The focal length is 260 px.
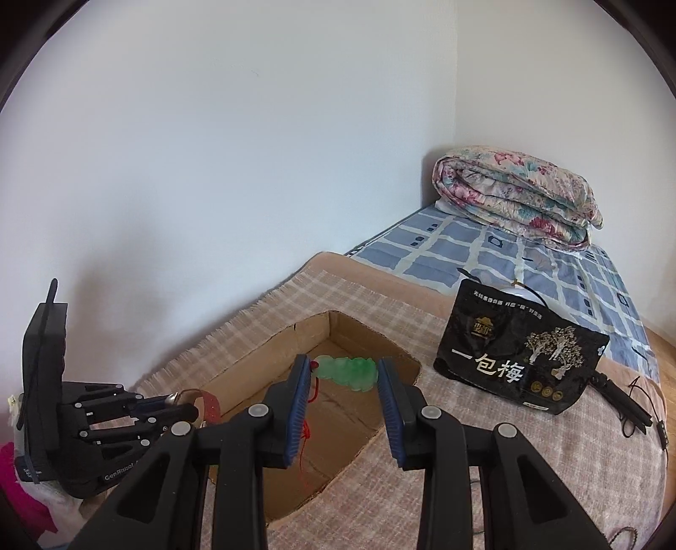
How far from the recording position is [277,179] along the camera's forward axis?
0.436 metres

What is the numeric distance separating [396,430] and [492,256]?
76.9cm

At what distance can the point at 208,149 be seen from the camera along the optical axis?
12.03 inches

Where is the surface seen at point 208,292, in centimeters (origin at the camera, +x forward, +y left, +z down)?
(40.7, 22.7, -0.2)

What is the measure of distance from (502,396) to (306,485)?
0.285 m

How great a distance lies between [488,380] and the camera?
30.4 centimetres

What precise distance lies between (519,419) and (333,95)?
2.235ft

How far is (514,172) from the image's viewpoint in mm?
715

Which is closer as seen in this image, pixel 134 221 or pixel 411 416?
pixel 411 416

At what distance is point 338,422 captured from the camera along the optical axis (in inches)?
11.49

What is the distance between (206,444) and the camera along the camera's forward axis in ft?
0.211

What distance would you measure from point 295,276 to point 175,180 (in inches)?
12.64

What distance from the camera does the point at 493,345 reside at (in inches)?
11.42

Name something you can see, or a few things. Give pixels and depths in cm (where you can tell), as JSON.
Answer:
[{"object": "glossy black snack bag", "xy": [520, 364], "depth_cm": 27.7}, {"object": "rolled floral quilt", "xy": [516, 195], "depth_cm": 77.8}, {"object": "jade pendant", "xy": [347, 372], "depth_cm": 12.4}, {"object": "thin red cord", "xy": [305, 432]}]

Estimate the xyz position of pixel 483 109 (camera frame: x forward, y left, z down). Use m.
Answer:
(0.973, -0.770, -0.987)

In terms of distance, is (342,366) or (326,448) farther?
(326,448)

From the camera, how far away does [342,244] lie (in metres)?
0.684

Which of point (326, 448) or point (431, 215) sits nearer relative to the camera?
point (326, 448)
